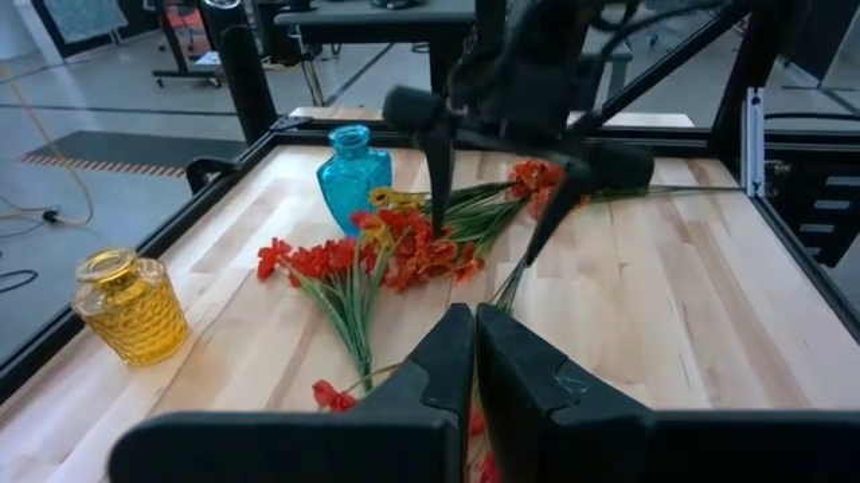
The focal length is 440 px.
Which of the blue vase at x=354, y=173 or the yellow vase at x=124, y=301 does not have the other one to its right, from the camera's view? -> the blue vase
If a wiper moved leftward across the whole photo, which would it pass later, the yellow vase at x=124, y=301 or the blue vase at x=354, y=173? -> the yellow vase
If you convert top-origin pixel y to y-up coordinates using y' = height - y, which has the larger y', the blue vase at x=354, y=173 or the yellow vase at x=124, y=301? -> the blue vase
